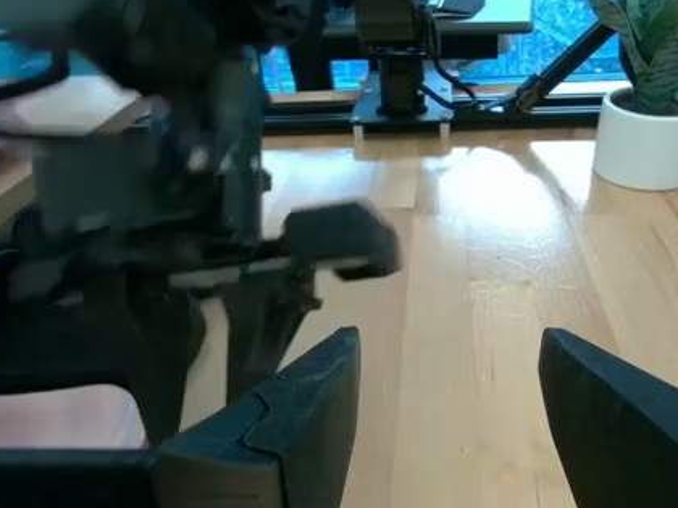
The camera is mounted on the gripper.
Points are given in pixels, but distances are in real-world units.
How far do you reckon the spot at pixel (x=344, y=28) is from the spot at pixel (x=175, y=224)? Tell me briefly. The distance is about 0.802 meters.
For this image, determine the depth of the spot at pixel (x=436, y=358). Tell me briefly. Depth: 0.337 meters.
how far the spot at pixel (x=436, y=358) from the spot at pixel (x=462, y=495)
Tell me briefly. Just about 0.097 meters.
